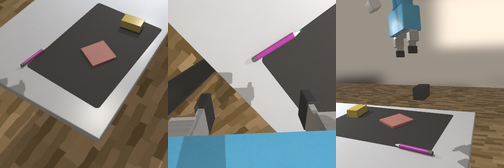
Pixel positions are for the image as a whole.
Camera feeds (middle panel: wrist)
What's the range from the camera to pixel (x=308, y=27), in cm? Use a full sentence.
Pixel (x=308, y=27) is at a depth of 33.4 centimeters.
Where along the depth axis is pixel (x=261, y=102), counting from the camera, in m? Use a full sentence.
Pixel (x=261, y=102) lies at roughly 0.425 meters from the camera.
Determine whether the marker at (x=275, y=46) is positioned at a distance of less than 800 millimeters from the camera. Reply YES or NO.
YES
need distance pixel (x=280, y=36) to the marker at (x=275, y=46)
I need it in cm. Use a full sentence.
Measured point to point, pixel (x=280, y=36) and the marker at (x=275, y=46) are 2.4 centimeters apart.
